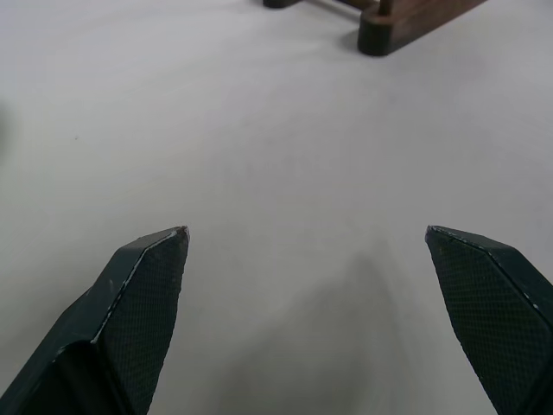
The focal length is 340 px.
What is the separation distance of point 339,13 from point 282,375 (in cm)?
24.2

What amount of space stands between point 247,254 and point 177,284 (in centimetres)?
3.8

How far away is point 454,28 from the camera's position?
0.721 feet

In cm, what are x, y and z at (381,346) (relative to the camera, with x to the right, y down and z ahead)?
(3.2, 4.2, 10.2)

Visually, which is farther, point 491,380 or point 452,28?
point 452,28

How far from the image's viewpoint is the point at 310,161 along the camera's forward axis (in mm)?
153

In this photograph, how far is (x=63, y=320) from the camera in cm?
6.0

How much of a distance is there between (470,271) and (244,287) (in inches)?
2.72

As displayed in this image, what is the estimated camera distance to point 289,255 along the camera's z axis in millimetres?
124

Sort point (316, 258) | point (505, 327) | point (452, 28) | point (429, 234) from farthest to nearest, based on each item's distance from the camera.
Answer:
point (452, 28), point (316, 258), point (429, 234), point (505, 327)

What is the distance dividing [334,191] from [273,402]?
81 millimetres

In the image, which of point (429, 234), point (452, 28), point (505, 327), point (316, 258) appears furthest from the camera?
point (452, 28)

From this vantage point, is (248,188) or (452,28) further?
(452,28)

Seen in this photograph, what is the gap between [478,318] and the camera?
0.250ft

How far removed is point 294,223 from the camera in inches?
5.23

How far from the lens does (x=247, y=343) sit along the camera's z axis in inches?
4.15

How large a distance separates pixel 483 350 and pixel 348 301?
0.146 ft

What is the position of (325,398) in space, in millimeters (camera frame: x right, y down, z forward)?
(14, 54, 96)

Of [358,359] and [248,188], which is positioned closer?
[358,359]

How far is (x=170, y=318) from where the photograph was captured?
0.084 meters

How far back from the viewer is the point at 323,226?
0.132 metres

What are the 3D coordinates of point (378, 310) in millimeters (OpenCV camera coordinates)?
(33, 33, 110)
